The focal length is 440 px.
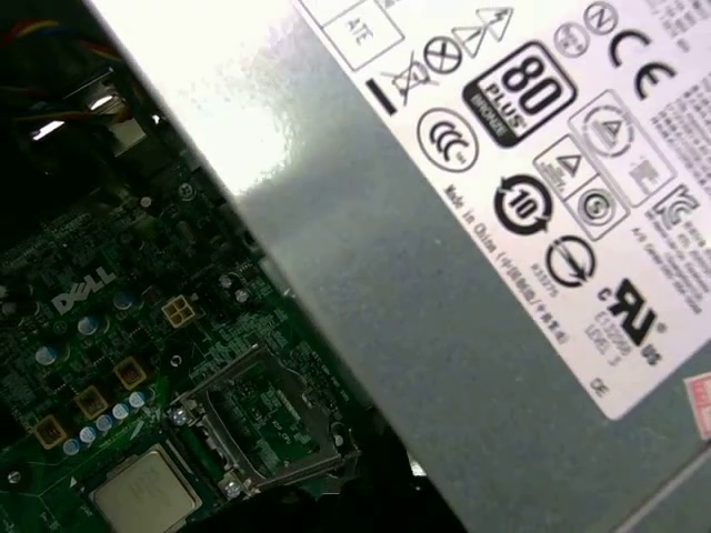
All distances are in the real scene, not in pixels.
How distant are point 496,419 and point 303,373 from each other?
145mm

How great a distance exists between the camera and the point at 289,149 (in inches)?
1.89

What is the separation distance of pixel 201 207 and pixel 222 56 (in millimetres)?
149

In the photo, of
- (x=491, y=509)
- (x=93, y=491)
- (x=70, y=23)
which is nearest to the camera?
(x=491, y=509)

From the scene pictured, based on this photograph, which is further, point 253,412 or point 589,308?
point 253,412

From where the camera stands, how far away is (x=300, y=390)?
184mm

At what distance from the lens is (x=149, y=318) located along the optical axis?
0.181m

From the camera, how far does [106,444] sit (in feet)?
0.573

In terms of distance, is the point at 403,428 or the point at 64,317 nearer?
the point at 403,428

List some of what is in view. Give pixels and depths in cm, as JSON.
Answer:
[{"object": "large grey power supply box", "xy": [444, 245], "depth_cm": 4.8}]

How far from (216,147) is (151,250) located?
0.153 meters

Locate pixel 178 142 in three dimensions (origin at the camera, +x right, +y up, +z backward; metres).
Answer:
(-0.077, 0.056, -0.190)

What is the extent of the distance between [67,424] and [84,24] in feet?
0.470

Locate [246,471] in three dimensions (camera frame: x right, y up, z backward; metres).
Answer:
(-0.045, -0.081, -0.178)

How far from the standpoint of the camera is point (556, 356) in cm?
4.8

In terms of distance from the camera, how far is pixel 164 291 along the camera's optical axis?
7.18 inches

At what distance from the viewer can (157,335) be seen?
18.1 centimetres

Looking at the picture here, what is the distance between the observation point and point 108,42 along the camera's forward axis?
0.380 feet
